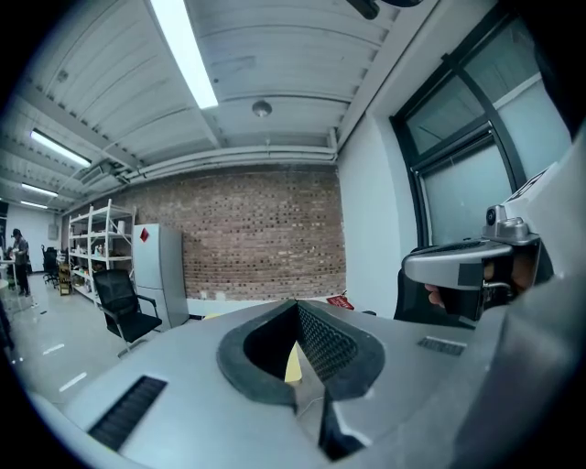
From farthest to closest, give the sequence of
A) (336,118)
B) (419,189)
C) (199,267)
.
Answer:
(199,267)
(336,118)
(419,189)

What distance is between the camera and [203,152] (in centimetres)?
156.0

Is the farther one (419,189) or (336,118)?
(336,118)

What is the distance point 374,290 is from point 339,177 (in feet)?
5.938

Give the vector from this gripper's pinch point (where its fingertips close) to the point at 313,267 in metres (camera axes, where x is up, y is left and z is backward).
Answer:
(-0.485, -0.269, -1.939)

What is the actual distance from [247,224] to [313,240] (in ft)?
3.338

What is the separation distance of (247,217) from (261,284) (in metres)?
1.020

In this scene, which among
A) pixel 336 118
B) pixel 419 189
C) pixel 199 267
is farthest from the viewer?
pixel 199 267

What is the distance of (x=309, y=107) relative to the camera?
1364 millimetres

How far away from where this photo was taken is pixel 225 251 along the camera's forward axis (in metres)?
1.923

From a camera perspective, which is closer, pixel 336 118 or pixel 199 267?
pixel 336 118

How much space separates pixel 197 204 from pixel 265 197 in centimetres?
112.7

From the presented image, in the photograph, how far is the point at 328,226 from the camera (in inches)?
83.40

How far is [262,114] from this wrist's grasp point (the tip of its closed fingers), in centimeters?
154.1

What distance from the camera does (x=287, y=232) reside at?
2.047 m

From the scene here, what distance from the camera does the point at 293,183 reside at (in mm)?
2111

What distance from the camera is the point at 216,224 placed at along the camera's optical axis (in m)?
1.932

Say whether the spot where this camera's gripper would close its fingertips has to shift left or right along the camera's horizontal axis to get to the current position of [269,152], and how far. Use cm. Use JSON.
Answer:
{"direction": "left", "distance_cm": 37.2}

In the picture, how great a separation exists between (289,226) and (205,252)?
135.7 centimetres

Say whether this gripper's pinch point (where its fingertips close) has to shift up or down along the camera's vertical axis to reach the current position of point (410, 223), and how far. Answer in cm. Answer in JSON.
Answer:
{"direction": "up", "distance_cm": 14.0}

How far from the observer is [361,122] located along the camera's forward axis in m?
1.353

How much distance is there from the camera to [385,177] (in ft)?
3.767

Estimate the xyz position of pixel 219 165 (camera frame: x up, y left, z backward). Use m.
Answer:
(1.067, 1.205, -1.903)

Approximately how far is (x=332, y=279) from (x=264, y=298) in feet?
3.587

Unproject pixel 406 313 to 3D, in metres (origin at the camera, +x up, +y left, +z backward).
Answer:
(-0.561, -0.763, -0.718)

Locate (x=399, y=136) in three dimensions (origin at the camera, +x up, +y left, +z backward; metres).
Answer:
(1.027, -1.118, -1.092)

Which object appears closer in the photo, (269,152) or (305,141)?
(269,152)
